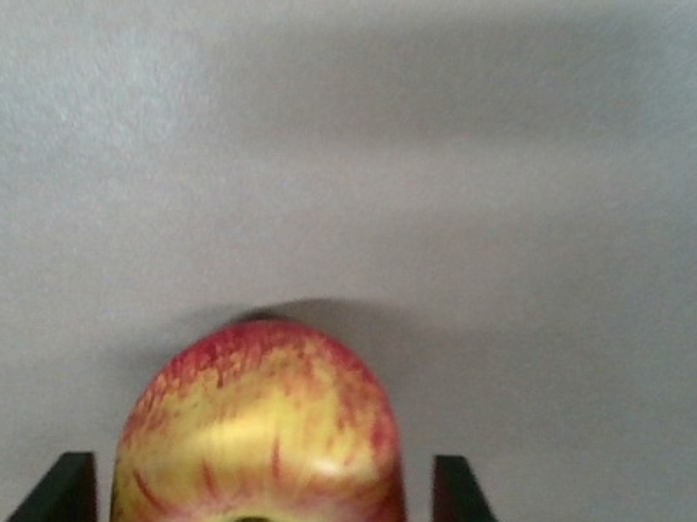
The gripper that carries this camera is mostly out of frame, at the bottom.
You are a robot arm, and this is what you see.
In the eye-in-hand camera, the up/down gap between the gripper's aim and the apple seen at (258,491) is 16 mm up.
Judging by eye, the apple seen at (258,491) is 134 mm from the camera.
